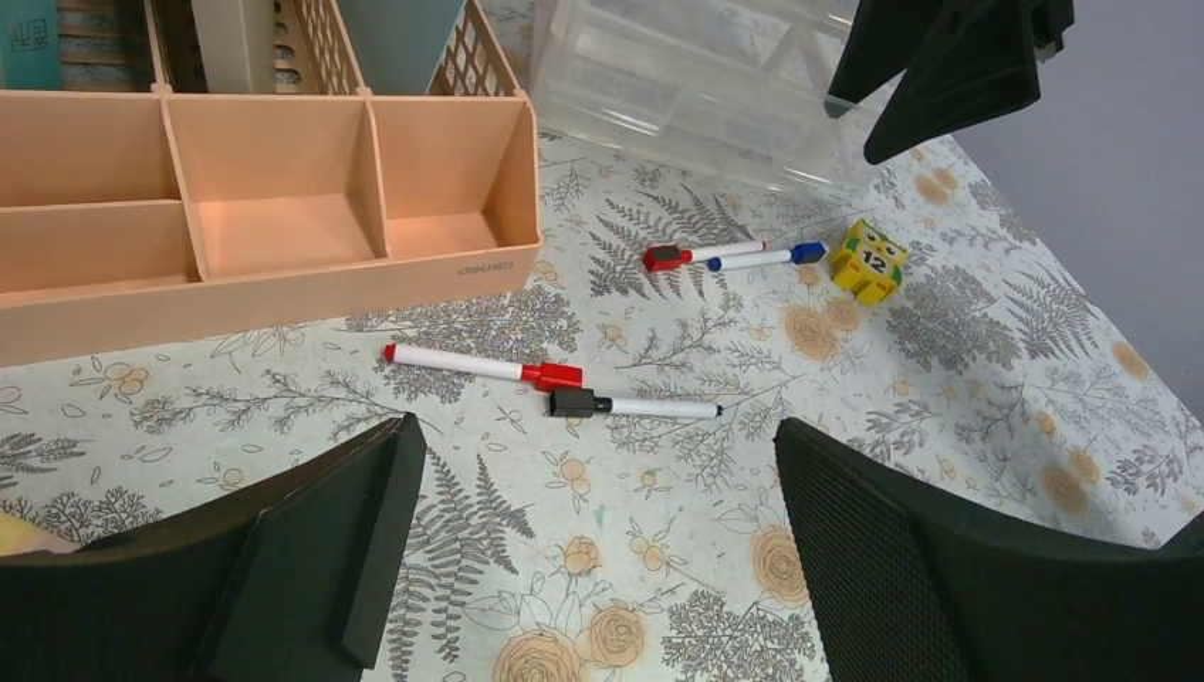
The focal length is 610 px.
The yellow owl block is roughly 2.2 inches across.
